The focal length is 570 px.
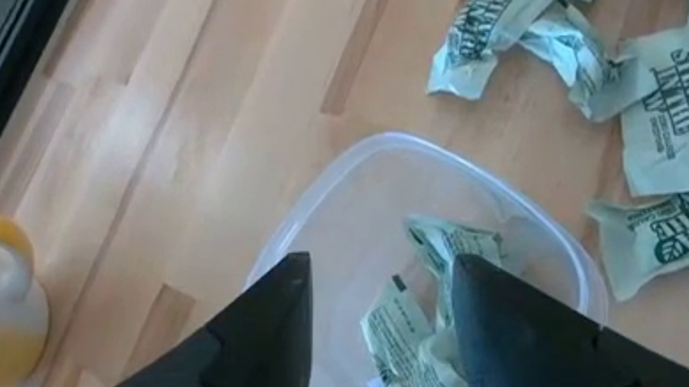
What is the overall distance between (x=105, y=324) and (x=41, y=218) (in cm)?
8.8

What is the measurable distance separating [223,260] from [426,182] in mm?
96

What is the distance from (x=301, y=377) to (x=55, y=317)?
0.246 metres

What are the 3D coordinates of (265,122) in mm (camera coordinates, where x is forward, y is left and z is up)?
(262, 36, 33)

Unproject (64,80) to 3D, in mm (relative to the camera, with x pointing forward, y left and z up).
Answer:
(346, 173, 70)

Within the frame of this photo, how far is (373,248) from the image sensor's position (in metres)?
0.219

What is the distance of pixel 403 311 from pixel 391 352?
16 mm

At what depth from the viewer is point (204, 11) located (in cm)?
30.6

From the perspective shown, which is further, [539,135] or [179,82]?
[179,82]

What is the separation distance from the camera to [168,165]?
283 millimetres

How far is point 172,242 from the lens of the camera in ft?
0.875

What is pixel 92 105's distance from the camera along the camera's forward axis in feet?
1.068

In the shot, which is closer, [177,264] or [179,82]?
[177,264]

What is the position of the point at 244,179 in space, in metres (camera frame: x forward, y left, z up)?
(0.258, 0.045, 0.006)

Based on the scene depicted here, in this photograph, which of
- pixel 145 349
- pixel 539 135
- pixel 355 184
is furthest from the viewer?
pixel 145 349

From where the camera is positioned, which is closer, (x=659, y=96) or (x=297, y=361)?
(x=297, y=361)

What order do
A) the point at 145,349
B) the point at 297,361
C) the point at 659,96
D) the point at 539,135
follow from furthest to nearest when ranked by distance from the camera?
the point at 145,349, the point at 539,135, the point at 659,96, the point at 297,361

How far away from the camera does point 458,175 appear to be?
0.212 m

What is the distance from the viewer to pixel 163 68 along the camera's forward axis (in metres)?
0.307

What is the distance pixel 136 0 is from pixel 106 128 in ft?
0.272

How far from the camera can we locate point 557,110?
0.665ft

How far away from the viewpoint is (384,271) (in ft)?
0.701

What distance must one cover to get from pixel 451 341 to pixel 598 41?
0.357 ft
